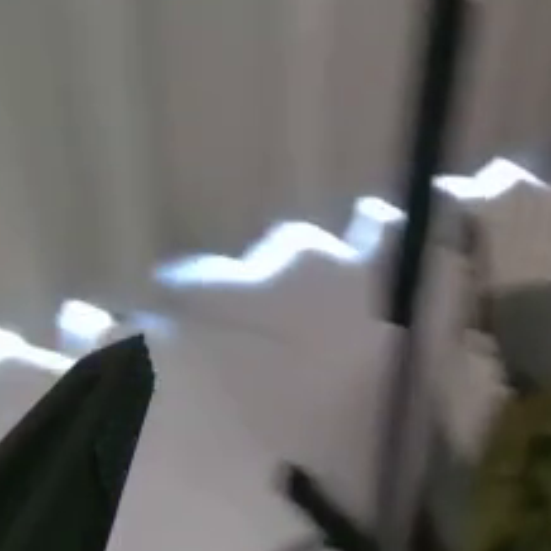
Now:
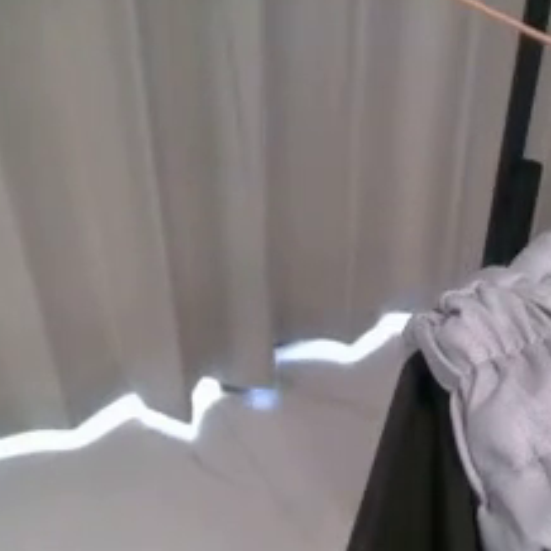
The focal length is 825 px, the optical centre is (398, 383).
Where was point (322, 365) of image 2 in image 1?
[220, 285]
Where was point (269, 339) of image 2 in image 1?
[151, 257]
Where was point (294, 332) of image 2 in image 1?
[179, 248]
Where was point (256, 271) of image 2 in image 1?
[130, 177]
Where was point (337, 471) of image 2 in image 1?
[240, 399]
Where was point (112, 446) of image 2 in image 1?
out of view
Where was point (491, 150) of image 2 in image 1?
[387, 35]
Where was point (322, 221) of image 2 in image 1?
[202, 117]
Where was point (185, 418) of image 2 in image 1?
[61, 351]
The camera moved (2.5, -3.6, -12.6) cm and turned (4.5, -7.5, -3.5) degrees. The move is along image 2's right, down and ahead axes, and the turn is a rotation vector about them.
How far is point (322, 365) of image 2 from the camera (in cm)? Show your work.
Same point in image 1: (220, 285)
Lens distortion: small
Without the rotation = (220, 285) rotated by (-4.5, 7.5, 3.5) degrees = (335, 344)
Disparity in y = 344 − 365 = -21 px
Pixels from centre = 344 − 383 = -39 px
Depth = (focal length × move down − pixels from centre × move ahead) ÷ disparity = (825 × (-3.6) − (-39) × (-12.6)) ÷ (-21) = (-2970 − 491.4) ÷ (-21) = -3461.4 ÷ (-21) = 164.8 cm
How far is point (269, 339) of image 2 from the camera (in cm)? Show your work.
Same point in image 1: (151, 257)
Lens distortion: small
Without the rotation = (151, 257) rotated by (-4.5, 7.5, 3.5) degrees = (272, 314)
Disparity in y = 314 − 339 = -25 px
Pixels from centre = 314 − 383 = -69 px
Depth = (focal length × move down − pixels from centre × move ahead) ÷ disparity = (825 × (-3.6) − (-69) × (-12.6)) ÷ (-25) = (-2970 − 869.4) ÷ (-25) = -3839.4 ÷ (-25) = 153.6 cm
